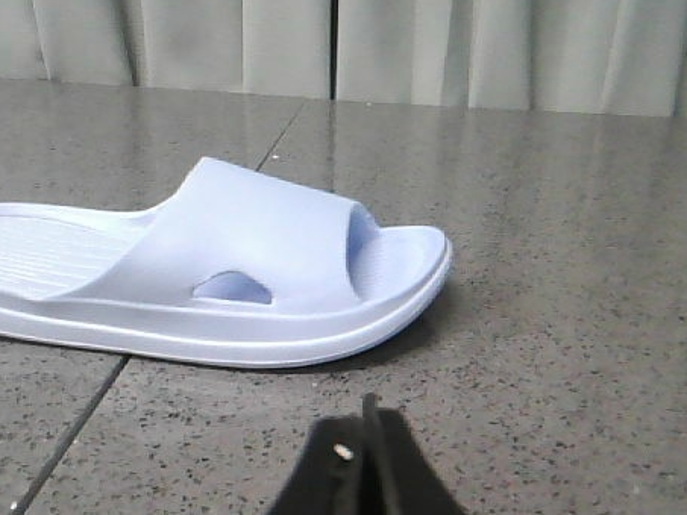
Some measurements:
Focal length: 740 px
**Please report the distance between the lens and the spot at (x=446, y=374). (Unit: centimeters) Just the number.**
29.3

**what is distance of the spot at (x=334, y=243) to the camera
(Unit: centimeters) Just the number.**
30.3

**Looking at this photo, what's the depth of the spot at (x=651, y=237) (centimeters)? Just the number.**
43.2

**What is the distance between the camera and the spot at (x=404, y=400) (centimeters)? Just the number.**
27.7

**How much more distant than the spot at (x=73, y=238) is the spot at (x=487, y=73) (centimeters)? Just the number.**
35.8

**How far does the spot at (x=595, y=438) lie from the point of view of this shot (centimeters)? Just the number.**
26.0

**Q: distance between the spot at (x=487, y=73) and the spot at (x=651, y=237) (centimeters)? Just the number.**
31.4

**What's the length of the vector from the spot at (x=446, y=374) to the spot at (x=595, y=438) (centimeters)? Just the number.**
6.0

